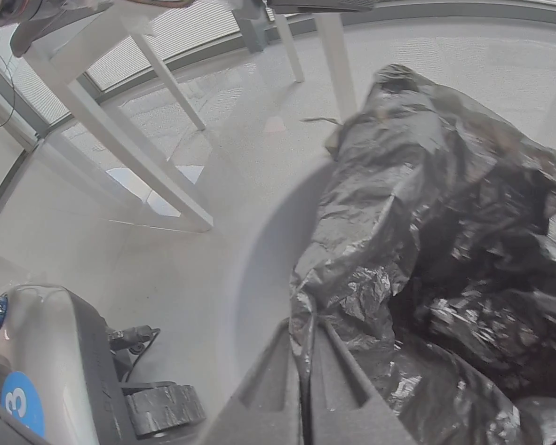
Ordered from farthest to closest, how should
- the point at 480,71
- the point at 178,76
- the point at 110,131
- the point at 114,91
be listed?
1. the point at 114,91
2. the point at 178,76
3. the point at 480,71
4. the point at 110,131

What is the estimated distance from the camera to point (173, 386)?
0.930ft

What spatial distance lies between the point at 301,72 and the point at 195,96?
45.8 centimetres

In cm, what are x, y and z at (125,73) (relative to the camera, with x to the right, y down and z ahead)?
(-102.0, -92.7, 126.0)

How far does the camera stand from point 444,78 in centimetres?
45.0

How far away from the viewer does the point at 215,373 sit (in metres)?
0.35

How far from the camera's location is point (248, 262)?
5.78 inches

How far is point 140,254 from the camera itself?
0.54 m

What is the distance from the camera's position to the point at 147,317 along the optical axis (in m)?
0.45

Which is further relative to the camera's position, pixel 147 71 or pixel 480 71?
pixel 147 71

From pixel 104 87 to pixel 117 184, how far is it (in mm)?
1261

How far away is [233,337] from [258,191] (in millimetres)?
390

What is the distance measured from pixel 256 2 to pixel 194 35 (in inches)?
48.98

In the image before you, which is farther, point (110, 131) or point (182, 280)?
point (182, 280)

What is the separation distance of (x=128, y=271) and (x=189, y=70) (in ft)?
3.29

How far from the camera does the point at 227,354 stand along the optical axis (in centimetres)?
12.1

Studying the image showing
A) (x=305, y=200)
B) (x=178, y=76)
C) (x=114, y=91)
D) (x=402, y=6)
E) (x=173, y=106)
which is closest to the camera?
(x=305, y=200)

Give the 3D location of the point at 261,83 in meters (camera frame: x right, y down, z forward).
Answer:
(-0.061, -0.445, 0.710)

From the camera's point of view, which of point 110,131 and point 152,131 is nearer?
point 110,131

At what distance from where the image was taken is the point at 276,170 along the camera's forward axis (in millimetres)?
506

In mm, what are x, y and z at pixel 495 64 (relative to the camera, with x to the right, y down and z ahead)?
(571, -402, 404)

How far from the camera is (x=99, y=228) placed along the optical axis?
668 millimetres

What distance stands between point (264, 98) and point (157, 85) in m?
0.82
